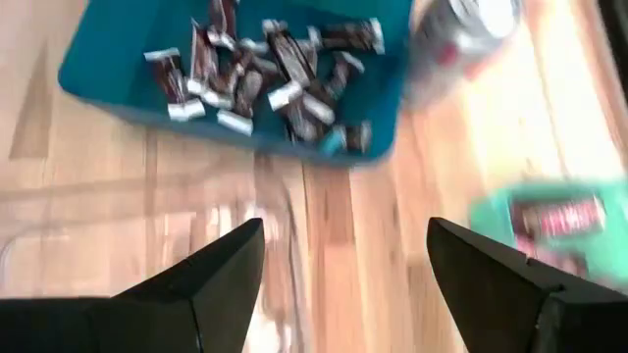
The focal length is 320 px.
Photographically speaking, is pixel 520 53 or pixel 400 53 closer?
pixel 400 53

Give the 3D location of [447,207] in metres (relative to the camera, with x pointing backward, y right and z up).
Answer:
(-0.306, 0.123, -0.030)

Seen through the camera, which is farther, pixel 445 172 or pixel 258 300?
pixel 445 172

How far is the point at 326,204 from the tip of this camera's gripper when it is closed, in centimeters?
18.6

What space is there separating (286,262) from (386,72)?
200 millimetres

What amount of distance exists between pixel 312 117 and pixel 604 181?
1.015 ft

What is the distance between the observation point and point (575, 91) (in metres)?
0.346

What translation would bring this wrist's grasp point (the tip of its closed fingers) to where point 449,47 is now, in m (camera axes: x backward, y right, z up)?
(-0.112, 0.080, 0.108)

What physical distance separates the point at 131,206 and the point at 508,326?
0.968ft

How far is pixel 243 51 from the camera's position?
0.303m

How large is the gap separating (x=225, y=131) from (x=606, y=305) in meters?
0.240

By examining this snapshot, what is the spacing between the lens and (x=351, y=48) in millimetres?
319

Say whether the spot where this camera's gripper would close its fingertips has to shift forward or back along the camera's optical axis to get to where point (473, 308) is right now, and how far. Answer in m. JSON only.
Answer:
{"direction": "back", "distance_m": 0.030}

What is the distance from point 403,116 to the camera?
0.321 metres

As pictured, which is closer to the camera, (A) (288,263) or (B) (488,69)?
(A) (288,263)

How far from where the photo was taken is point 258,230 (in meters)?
0.096

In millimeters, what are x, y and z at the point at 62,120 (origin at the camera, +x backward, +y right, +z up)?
(-287, -236, 52)

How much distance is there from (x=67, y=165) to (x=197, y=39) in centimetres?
16.3

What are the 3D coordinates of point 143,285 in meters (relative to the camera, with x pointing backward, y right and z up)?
(-0.062, -0.035, -0.022)

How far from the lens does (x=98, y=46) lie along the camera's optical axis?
251 millimetres

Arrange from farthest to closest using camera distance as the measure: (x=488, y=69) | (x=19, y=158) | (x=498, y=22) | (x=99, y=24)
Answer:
(x=488, y=69) → (x=19, y=158) → (x=99, y=24) → (x=498, y=22)

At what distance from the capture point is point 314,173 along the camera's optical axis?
301 mm

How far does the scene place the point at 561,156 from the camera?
1.077 ft

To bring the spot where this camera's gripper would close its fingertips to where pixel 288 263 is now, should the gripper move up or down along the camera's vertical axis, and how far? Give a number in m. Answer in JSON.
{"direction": "down", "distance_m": 0.058}

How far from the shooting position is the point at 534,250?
0.276 metres

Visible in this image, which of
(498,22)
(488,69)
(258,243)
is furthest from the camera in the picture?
(488,69)

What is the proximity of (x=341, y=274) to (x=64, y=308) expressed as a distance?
0.865 feet
